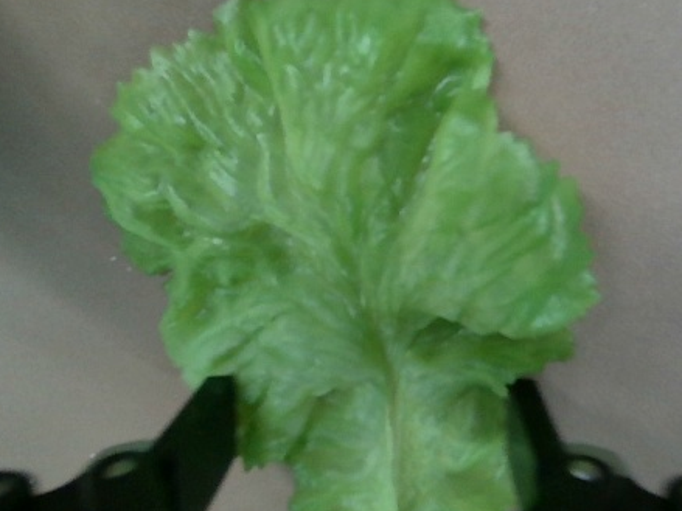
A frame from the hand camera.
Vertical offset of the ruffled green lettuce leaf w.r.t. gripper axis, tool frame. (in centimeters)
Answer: up by 4.9 centimetres
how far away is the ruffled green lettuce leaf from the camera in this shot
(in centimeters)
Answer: approximately 12.8 centimetres
